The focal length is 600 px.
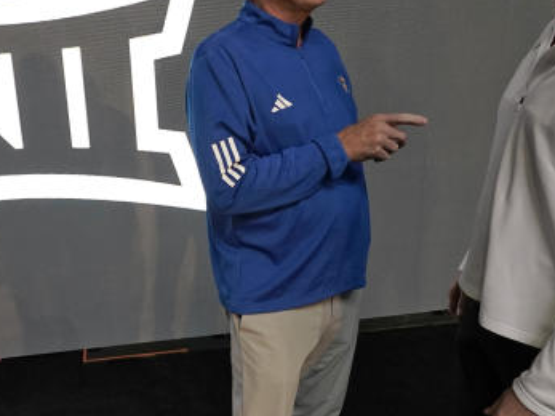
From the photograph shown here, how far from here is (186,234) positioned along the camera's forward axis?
2968 millimetres

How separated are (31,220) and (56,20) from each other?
92 cm

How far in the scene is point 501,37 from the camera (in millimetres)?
3349

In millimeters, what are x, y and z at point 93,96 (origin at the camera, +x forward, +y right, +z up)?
(2684, -869, 511)

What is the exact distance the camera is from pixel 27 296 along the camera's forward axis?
9.12ft

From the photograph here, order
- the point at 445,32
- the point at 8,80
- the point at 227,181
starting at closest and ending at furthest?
the point at 227,181, the point at 8,80, the point at 445,32

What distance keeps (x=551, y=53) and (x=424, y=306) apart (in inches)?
98.4

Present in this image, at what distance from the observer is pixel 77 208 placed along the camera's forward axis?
109 inches

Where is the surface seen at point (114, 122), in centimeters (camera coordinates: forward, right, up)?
(274, -79, 40)

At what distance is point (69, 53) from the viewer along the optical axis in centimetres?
262

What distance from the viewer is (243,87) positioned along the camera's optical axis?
1229 mm

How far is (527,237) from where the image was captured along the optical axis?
4.07ft

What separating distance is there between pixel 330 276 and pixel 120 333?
6.32 ft

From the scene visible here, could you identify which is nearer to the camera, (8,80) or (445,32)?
(8,80)

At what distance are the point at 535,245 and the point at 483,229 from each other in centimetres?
16

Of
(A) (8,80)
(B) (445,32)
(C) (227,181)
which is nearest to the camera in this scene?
(C) (227,181)

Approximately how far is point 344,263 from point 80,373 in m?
1.87

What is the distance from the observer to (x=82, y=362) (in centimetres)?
285

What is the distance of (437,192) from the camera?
3423 mm

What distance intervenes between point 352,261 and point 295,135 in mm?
328

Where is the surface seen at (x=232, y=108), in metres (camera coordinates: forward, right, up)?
(1.21, -0.10, 0.20)
